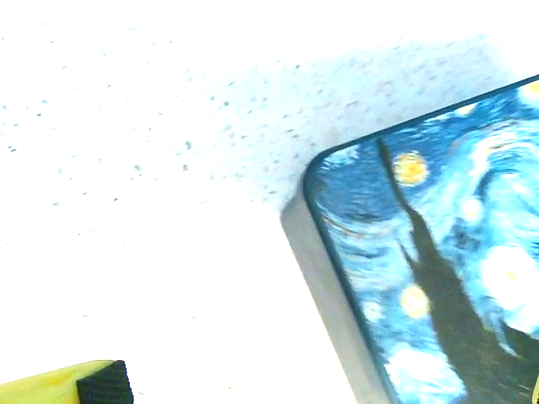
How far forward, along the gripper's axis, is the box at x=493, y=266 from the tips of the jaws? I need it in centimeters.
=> approx. 6.3 centimetres
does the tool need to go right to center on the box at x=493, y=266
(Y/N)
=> Y
